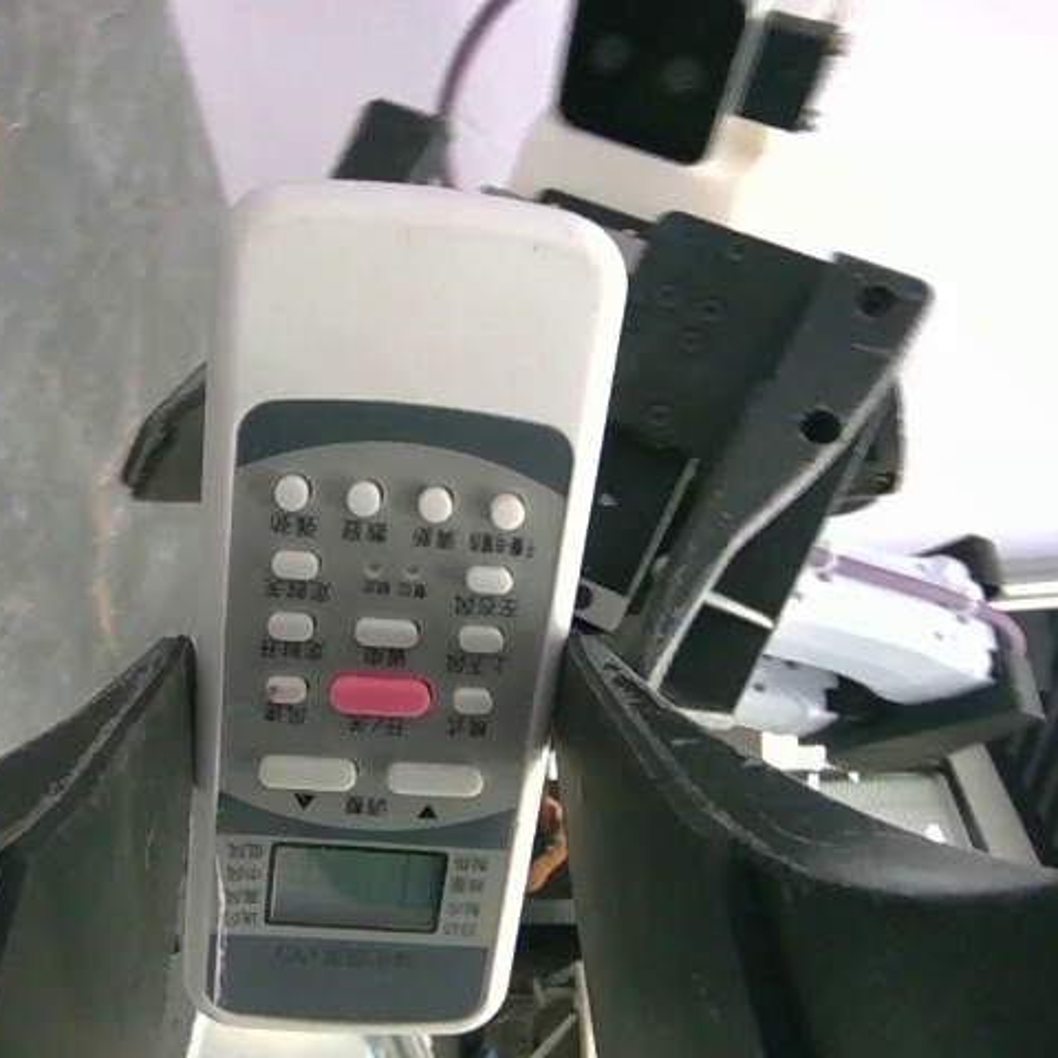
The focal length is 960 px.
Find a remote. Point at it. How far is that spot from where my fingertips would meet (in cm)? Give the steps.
Where the fingertips would meet: at (377, 651), depth: about 14.9 cm
Remote: at (411, 375), depth: about 12.3 cm
Ahead = object depth - fingertip depth = 12.3 - 14.9 = -2.6 cm
Right of the fingertips: about 0.5 cm
Down from the fingertips: about -3.9 cm
Straight-line distance = sqrt(ahead^2 + right^2 + down^2) = sqrt((-2.6)^2 + 0.5^2 + (-3.9)^2) = 4.7 cm
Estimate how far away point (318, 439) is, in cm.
12.4
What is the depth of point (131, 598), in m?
0.456
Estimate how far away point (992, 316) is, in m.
0.686
